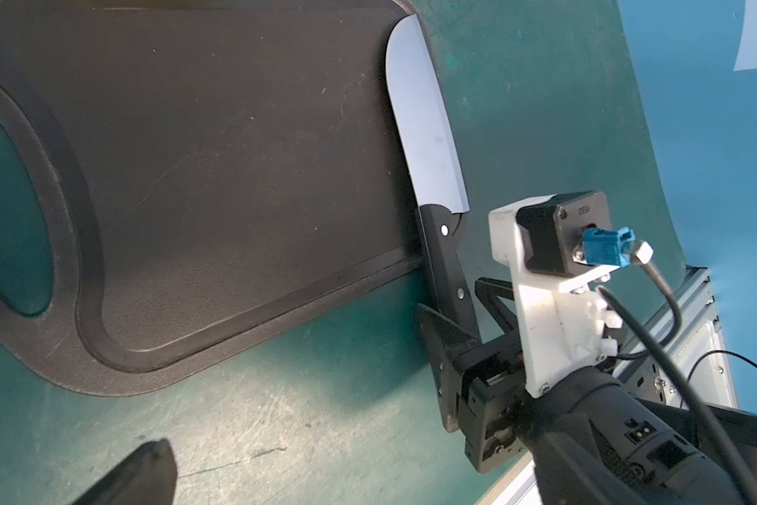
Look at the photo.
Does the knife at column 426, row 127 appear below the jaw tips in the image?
nope

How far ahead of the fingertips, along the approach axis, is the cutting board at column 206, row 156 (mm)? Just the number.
146

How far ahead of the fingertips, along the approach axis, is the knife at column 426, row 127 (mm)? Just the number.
227

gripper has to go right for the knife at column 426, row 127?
yep

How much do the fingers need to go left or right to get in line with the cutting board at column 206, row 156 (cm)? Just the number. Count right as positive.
-8.7

